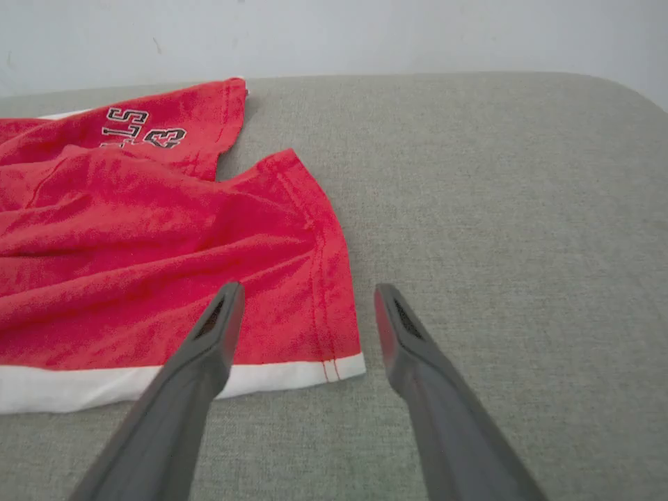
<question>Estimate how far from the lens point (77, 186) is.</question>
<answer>0.192 metres</answer>
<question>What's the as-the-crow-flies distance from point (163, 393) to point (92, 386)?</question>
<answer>0.103 metres</answer>
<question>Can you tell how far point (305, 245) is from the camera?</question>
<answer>0.182 metres</answer>
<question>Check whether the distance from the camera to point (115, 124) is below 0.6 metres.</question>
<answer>Yes</answer>
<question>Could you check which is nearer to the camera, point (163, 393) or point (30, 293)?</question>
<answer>Point (163, 393)</answer>
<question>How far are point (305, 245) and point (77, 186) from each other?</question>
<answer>0.142 metres</answer>
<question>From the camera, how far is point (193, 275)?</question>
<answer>0.171 metres</answer>
